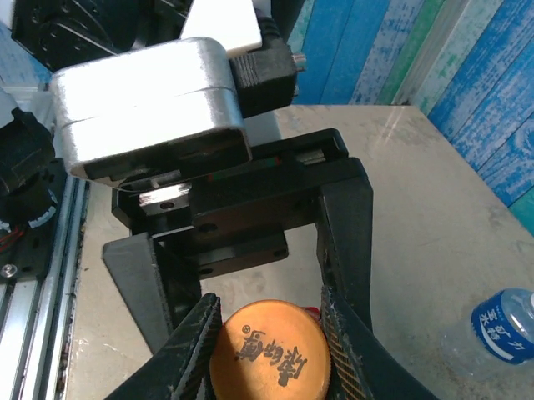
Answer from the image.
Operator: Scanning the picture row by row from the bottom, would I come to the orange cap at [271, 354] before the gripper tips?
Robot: yes
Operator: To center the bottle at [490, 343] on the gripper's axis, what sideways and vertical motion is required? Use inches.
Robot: 8.7 inches right, then 8.2 inches down
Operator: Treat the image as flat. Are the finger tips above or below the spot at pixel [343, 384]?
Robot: above
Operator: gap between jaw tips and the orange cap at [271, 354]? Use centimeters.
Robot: 2.1 centimeters
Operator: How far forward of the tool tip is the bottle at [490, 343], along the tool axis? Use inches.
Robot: 6.1 inches
